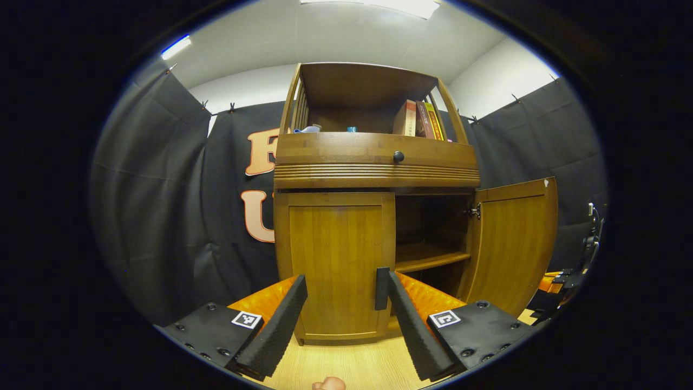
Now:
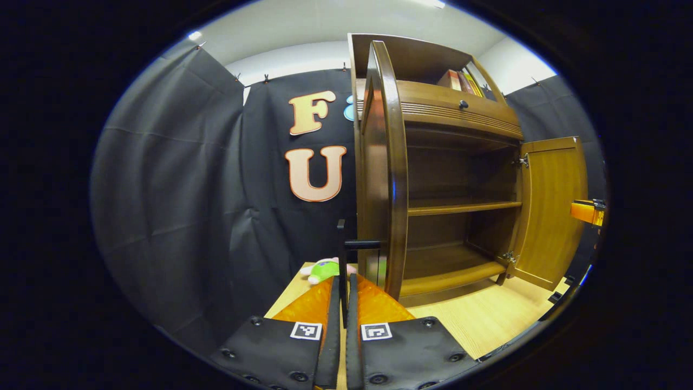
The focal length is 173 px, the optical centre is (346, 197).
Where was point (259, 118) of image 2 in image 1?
[220, 152]
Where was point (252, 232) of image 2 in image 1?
[213, 264]
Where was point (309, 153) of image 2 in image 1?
[262, 195]
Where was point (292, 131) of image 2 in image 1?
[248, 171]
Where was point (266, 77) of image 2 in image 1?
[232, 106]
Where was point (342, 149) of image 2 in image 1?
hidden
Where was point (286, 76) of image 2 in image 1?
[250, 106]
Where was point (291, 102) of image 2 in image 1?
[250, 137]
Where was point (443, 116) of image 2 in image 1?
[368, 176]
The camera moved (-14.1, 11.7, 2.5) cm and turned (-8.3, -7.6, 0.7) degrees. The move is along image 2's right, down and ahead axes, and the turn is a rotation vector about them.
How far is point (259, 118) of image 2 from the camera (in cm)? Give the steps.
Same point in image 1: (220, 152)
Lens distortion: too large to triangulate
Depth by eye ≈ 85.9 cm
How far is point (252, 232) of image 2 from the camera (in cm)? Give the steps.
Same point in image 1: (213, 264)
Lens distortion: too large to triangulate
Depth by eye ≈ 81.9 cm
